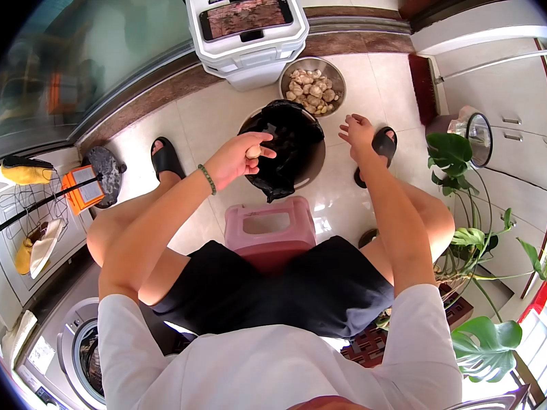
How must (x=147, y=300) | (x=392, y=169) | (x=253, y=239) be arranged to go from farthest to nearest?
(x=392, y=169), (x=253, y=239), (x=147, y=300)

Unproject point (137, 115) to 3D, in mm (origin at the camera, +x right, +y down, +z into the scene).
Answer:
(-567, -374, 677)

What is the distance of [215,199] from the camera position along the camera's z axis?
32.30 inches

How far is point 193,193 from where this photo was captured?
1.032 feet

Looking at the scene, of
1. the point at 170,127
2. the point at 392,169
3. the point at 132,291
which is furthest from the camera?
the point at 392,169

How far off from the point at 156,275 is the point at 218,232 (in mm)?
495

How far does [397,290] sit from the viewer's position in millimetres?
277

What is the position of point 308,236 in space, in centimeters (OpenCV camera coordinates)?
(10.1, 9.3, 60.5)

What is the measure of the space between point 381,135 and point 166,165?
0.832 m

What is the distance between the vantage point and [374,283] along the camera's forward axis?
1.229 ft

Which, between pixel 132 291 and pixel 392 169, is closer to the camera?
pixel 132 291

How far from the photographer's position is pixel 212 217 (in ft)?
2.758

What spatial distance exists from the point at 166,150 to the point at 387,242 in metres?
0.759

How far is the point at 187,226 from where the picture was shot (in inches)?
32.45

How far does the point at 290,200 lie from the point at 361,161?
41.8 centimetres

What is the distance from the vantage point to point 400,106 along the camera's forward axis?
71.7cm

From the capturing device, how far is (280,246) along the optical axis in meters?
0.571

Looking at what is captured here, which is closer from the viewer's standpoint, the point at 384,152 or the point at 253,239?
the point at 253,239

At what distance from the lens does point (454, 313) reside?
0.536 meters

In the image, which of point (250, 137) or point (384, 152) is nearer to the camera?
point (250, 137)

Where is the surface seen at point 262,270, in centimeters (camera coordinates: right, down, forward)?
(-2.6, 15.2, 47.6)

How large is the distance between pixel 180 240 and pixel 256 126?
24.22 inches

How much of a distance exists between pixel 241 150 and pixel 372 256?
337 mm
